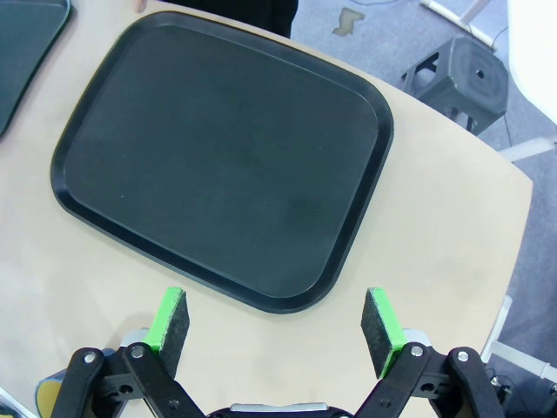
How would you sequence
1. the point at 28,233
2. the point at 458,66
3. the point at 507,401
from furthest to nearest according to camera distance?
1. the point at 507,401
2. the point at 458,66
3. the point at 28,233

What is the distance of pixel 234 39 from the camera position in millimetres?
322

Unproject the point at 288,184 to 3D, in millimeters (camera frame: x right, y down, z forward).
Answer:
(9, -34, 318)

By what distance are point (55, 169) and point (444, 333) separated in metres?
0.497

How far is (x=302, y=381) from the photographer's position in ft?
1.021

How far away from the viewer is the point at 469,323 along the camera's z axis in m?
0.325

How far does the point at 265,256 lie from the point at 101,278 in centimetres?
18.5

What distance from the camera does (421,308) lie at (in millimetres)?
322

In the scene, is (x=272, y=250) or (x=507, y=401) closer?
(x=272, y=250)

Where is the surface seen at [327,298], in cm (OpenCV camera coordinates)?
(5.0, 8.4, 31.8)

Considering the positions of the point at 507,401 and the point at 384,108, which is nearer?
the point at 384,108

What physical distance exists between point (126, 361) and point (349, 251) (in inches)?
9.84

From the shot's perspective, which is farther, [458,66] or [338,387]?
[458,66]

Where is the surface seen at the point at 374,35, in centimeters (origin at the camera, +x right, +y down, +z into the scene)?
(46.0, -87.8, 129.1)

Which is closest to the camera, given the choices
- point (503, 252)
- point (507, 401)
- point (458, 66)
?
point (503, 252)

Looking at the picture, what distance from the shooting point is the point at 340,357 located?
1.033 feet

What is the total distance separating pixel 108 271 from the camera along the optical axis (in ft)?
1.006

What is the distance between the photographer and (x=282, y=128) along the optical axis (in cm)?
32.1

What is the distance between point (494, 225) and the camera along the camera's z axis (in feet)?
1.096

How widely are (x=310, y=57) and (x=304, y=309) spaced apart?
0.270 m

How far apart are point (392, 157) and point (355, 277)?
13.8 cm

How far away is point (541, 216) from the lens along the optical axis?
4.208 ft

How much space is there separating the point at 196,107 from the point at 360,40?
129.4 cm
